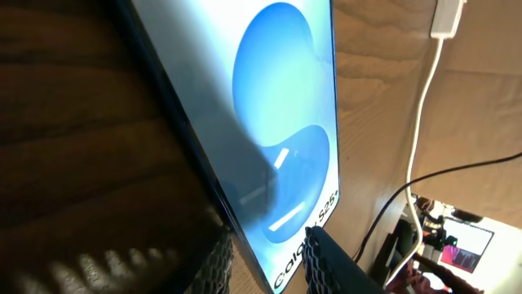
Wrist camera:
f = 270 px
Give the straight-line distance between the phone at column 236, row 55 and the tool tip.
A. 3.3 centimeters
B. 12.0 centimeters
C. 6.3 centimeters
C
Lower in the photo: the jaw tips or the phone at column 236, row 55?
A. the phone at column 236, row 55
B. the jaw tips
B
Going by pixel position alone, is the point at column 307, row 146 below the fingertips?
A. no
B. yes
A
